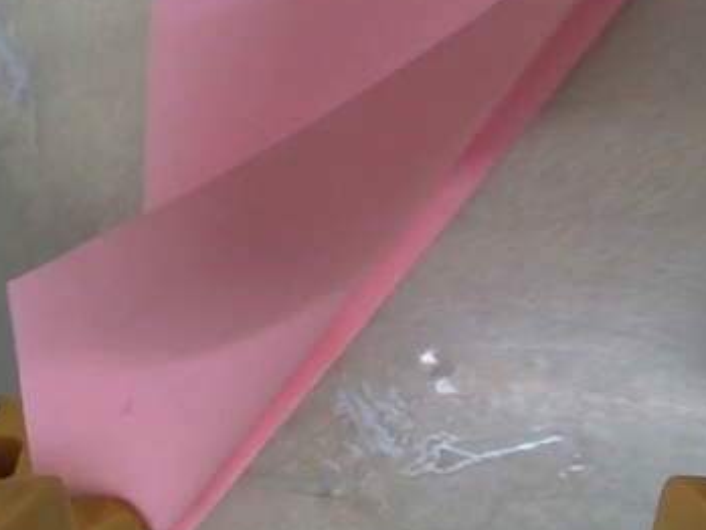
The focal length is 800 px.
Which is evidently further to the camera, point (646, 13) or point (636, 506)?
point (636, 506)

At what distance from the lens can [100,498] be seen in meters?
0.148

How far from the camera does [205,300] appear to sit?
5.20 inches

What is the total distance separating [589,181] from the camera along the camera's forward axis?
0.109 meters

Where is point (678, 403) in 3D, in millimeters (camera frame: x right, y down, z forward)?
(46, 20, 113)

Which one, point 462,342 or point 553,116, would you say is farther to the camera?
point 462,342

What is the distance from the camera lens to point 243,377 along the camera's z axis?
0.457 feet

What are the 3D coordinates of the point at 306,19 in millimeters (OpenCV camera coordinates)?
(-7, -38, 123)

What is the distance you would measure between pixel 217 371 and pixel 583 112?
7.4cm

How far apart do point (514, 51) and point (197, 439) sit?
0.286 feet

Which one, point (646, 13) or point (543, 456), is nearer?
point (646, 13)

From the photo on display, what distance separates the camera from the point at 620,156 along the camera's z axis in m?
0.105

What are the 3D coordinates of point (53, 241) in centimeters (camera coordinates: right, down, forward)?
(-6.9, -0.5, 18.3)

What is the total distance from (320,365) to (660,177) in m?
0.072

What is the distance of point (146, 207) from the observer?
16.0 centimetres

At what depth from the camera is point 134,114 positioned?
15.3 centimetres

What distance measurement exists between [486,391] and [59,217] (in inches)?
4.11

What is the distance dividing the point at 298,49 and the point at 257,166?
0.78 inches

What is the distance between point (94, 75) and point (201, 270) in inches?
2.07

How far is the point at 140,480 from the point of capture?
148 millimetres

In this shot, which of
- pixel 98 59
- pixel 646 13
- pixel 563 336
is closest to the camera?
pixel 646 13

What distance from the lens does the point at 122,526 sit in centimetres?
14.6

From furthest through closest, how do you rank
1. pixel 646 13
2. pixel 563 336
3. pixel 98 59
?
pixel 98 59, pixel 563 336, pixel 646 13
